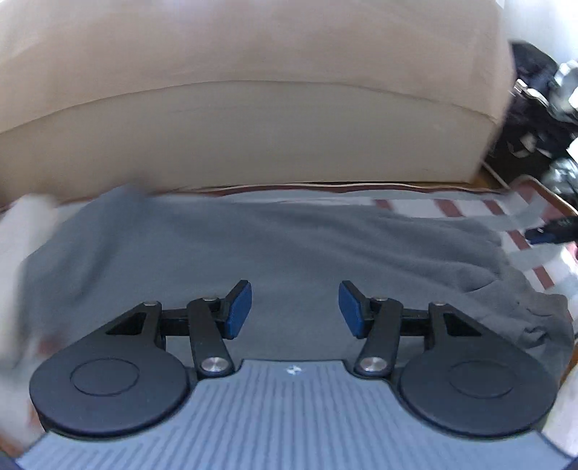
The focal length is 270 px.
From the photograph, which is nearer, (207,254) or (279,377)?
(279,377)

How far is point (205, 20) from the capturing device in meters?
0.27

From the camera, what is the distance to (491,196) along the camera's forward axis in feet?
1.97

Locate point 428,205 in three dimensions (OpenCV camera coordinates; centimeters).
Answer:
(31.2, -8.4, 56.3)

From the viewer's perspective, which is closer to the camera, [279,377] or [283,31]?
[279,377]

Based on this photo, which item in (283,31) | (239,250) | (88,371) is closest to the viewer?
(88,371)

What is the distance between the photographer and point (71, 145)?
1.114ft

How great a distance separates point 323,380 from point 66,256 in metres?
0.47

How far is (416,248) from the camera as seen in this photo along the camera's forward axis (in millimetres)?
474

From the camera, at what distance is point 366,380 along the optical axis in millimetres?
66

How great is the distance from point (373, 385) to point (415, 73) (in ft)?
1.60

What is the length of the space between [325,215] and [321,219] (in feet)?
0.03

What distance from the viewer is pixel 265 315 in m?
0.35

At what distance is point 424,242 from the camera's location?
1.555 ft

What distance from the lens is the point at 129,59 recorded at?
0.897 feet

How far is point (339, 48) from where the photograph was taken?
1.079ft

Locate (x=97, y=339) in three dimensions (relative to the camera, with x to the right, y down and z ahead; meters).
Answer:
(-0.069, 0.034, 0.071)

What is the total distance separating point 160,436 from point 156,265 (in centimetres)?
37.3

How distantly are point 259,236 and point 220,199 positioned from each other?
11.7cm

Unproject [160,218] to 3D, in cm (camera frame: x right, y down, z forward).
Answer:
(-23.8, -4.2, 44.2)

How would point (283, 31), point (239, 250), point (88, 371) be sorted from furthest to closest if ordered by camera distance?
point (239, 250)
point (283, 31)
point (88, 371)

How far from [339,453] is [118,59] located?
47.4cm
